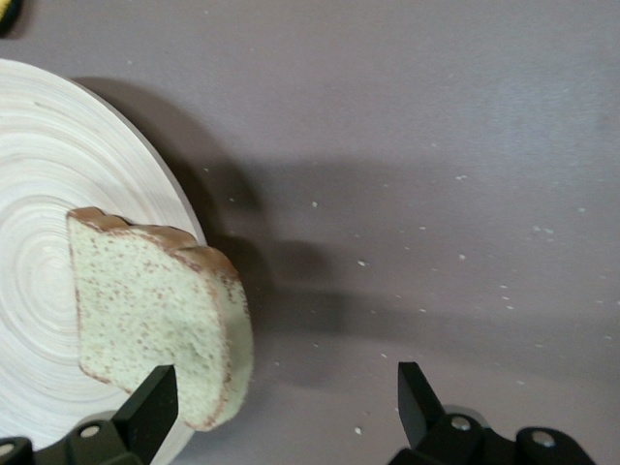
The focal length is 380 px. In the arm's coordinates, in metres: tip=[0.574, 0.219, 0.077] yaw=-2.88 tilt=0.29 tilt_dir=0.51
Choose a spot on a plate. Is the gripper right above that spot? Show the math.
Plate: pixel (72, 154)
Where the gripper would land: (327, 306)
Offset right in the picture ≈ -0.155 m
Offset up in the picture ≈ 0.096 m
Picture right, in the arm's axes = (cos(yaw), sin(yaw)) = (cos(-2.88), sin(-2.88)) = (-0.966, -0.259)
Picture up, in the arm's axes = (-sin(yaw), cos(yaw)) = (0.259, -0.966)
Move = offset right · picture right + offset up · picture up = -0.155 · (-0.966, -0.259) + 0.096 · (0.259, -0.966) = (0.175, -0.053) m
Goal = tip + move = (0.574, 0.219) + (0.175, -0.053) = (0.749, 0.166) m
Distance to move = √(0.175² + (-0.053)²) = 0.183 m
Lined up (within 0.02 m)? 0.183 ≥ 0.02, so no
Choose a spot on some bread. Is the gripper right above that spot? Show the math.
Bread: pixel (160, 297)
Where the gripper would land: (327, 306)
Offset right in the picture ≈ -0.074 m
Offset up in the picture ≈ 0.022 m
Picture right, in the arm's axes = (cos(yaw), sin(yaw)) = (cos(-2.88), sin(-2.88)) = (-0.966, -0.259)
Picture up, in the arm's axes = (-sin(yaw), cos(yaw)) = (0.259, -0.966)
Move = offset right · picture right + offset up · picture up = -0.074 · (-0.966, -0.259) + 0.022 · (0.259, -0.966) = (0.077, -0.002) m
Goal = tip + move = (0.574, 0.219) + (0.077, -0.002) = (0.651, 0.217) m
Distance to move = √(0.077² + (-0.002)²) = 0.077 m
Lined up (within 0.02 m)? 0.077 ≥ 0.02, so no
